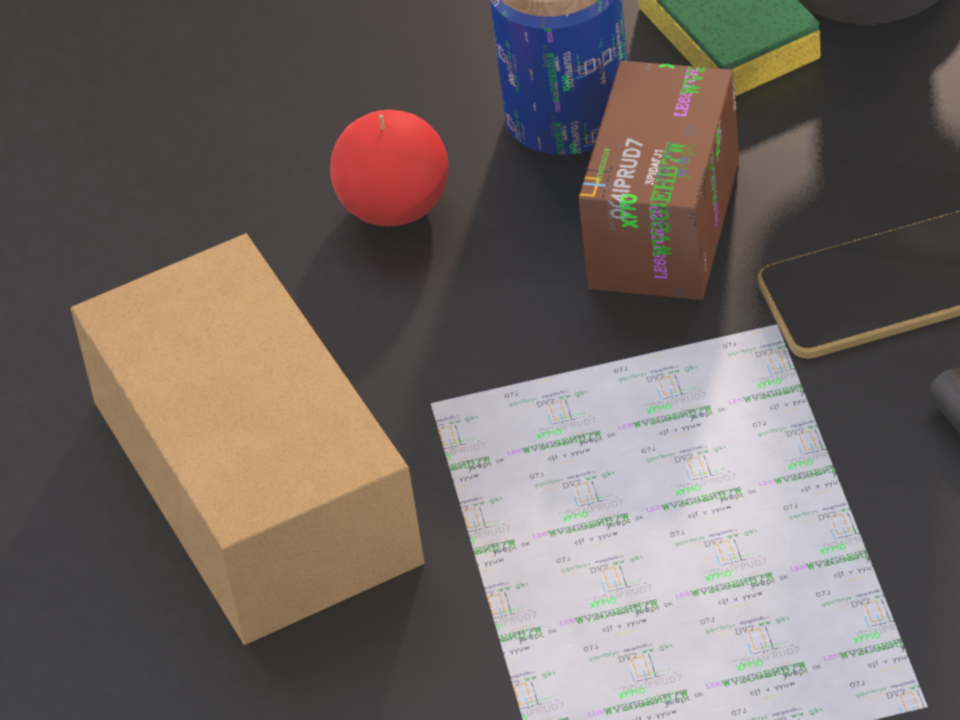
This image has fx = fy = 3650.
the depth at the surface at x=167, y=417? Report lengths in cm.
About 204 centimeters from the camera.
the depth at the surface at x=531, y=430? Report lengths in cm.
About 212 centimeters from the camera.
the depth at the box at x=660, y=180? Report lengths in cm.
About 214 centimeters from the camera.
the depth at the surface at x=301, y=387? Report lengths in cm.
About 204 centimeters from the camera.
